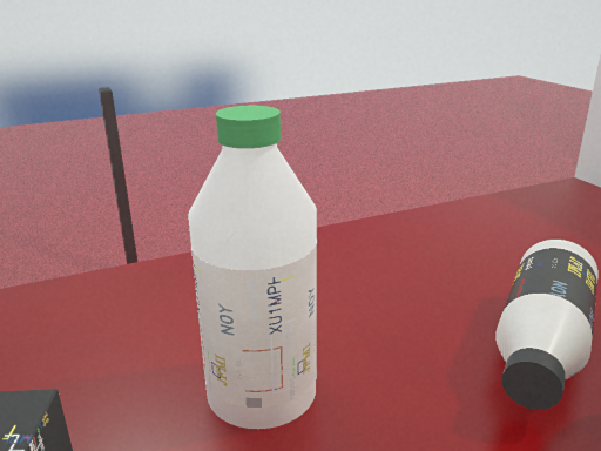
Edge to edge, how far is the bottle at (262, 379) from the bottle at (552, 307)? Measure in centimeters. Approx. 10.1 cm
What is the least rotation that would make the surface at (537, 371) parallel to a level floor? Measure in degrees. Approx. 90°
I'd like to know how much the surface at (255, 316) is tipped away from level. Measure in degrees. Approx. 90°
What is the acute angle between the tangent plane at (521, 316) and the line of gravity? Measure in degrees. Approx. 48°
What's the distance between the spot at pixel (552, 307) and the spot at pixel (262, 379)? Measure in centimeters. Approx. 16.7 cm
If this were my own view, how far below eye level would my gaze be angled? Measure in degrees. Approx. 25°
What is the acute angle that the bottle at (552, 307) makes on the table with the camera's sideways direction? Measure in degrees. Approx. 62°
